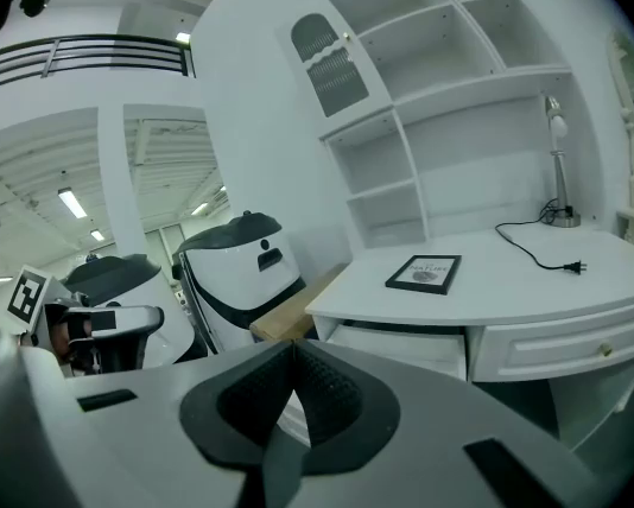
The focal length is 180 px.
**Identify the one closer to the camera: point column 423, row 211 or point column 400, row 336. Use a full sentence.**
Of point column 423, row 211 and point column 400, row 336, the shallower in depth is point column 400, row 336.

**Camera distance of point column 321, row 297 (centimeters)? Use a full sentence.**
From the viewpoint of this photo, point column 321, row 297 is 50.6 cm away.

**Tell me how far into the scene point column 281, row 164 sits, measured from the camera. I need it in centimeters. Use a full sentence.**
From the viewpoint of this photo, point column 281, row 164 is 105.0 cm away.

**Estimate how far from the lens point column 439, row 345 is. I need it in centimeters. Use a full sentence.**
The distance between the camera and point column 439, row 345 comes out to 36.5 cm.

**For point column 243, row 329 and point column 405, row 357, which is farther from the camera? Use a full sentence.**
Measured from the camera, the farther of point column 243, row 329 and point column 405, row 357 is point column 243, row 329.

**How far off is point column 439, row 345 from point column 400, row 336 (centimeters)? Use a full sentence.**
distance from point column 400, row 336 to point column 439, row 345 is roughly 9.9 cm

